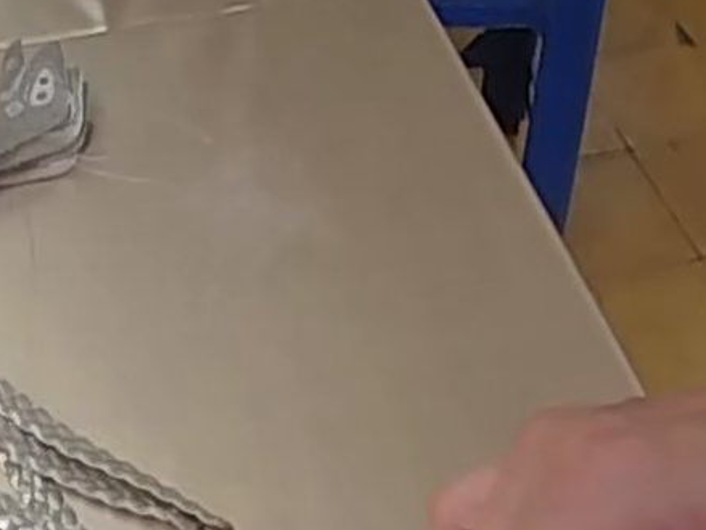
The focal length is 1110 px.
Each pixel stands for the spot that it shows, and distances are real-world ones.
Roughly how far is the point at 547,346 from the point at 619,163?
1.16 m

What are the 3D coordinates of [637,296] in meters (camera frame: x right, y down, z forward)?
(0.345, 0.036, 1.426)

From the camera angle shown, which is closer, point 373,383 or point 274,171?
point 373,383

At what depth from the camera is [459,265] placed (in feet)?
1.50

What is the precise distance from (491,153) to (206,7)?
6.63 inches

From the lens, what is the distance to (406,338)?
434 millimetres

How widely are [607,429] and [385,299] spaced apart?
0.804 ft

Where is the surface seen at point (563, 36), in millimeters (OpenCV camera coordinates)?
(212, -234, 1150)

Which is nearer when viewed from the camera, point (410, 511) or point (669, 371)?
point (410, 511)

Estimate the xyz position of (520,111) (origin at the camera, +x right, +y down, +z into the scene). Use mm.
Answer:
(216, -202, 1481)

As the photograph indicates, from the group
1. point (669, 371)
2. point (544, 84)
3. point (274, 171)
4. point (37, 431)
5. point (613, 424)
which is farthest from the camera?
point (669, 371)

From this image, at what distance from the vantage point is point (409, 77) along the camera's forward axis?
52.4 centimetres

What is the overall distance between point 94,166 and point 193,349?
0.10 meters

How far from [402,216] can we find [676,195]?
3.664 ft

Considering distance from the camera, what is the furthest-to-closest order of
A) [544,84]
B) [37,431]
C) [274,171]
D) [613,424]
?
1. [544,84]
2. [274,171]
3. [37,431]
4. [613,424]

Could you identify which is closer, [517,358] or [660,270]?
[517,358]

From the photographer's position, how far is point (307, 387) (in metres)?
0.42

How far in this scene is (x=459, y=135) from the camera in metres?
0.50

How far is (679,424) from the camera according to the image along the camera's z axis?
0.21 meters

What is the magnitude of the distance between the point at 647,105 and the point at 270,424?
1.28m

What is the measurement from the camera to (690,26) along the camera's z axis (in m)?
1.70

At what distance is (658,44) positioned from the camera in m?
1.65

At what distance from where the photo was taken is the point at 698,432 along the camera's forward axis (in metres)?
0.20
